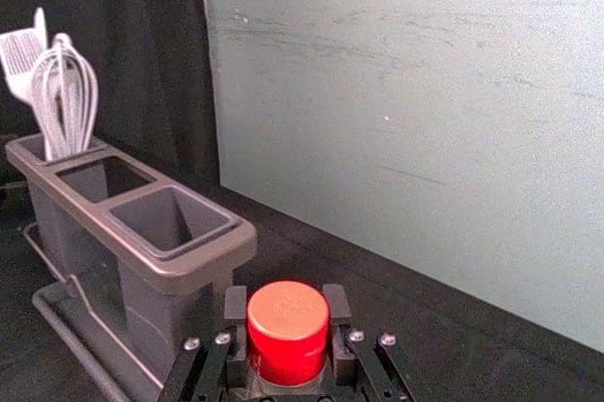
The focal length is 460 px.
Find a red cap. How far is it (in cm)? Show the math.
Position in the image: (286, 312)
Edges: (249, 333), (327, 333)
Span in pixels = 327 - 249 = 78 px
Real span ~ 2.4 cm
Distance = focal length * real span / span in pixels = 460 * 2.4 / 78 = 14.2 cm
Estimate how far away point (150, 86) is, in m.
1.00
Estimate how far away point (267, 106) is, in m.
0.94
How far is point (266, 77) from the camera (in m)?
0.92
